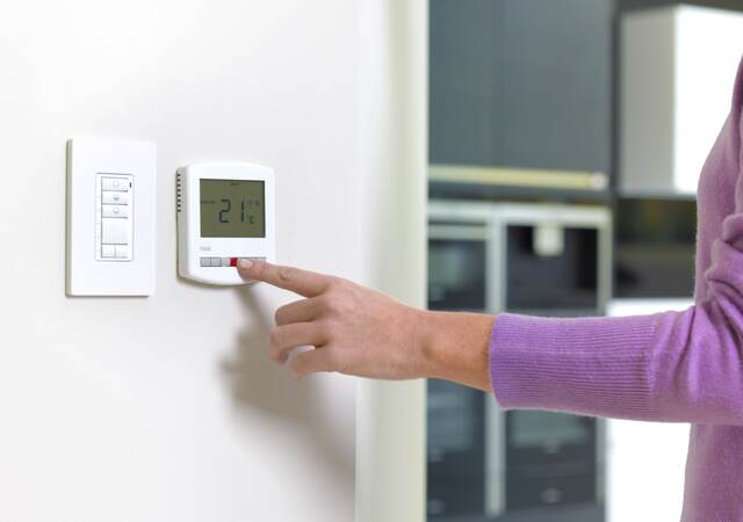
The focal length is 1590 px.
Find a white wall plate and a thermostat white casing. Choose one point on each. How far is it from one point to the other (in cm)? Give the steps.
White wall plate: at (110, 217), depth ≈ 120.2 cm
Thermostat white casing: at (224, 219), depth ≈ 124.6 cm
Gap in the image plane ≈ 8.2 cm
Depth gap = 124.6 - 120.2 = 4.4 cm
Straight-line distance = √(gap in the image plane² + depth gap²) = √(8.2² + 4.4²) = 9.3 cm
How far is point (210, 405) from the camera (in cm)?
125.8
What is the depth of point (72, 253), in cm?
118.2
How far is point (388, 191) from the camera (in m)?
1.39
